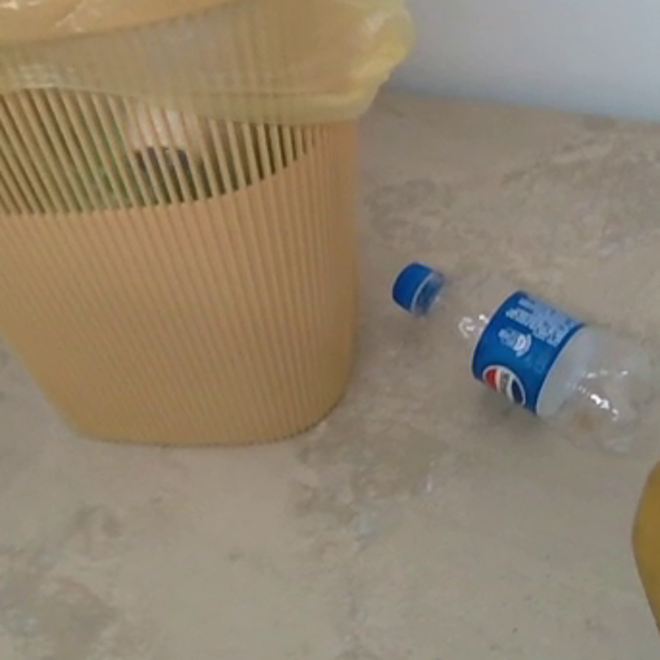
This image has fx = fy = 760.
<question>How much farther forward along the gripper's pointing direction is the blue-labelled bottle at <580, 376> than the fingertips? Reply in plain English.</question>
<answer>Roughly 9.7 inches.</answer>
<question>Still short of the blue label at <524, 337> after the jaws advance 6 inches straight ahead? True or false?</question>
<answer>true</answer>
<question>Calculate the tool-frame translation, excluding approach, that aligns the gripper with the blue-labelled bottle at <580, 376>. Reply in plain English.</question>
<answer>The gripper should go 6.5 inches to the right and 6.9 inches down.</answer>
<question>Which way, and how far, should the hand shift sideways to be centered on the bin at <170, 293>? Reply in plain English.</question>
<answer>From here, 1.7 inches to the left.</answer>
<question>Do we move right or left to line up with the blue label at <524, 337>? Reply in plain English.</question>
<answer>Right, that's it.</answer>
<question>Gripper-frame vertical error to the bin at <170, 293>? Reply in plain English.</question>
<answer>The TCP, moving up or down in the tool frame to center on the bin at <170, 293>, needs to go 4.6 inches down.</answer>
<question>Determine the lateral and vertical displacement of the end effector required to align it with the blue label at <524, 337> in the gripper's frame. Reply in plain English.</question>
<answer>To center the blue label at <524, 337> on the tool axis, the gripper moves 5.5 inches to the right and 6.5 inches down.</answer>
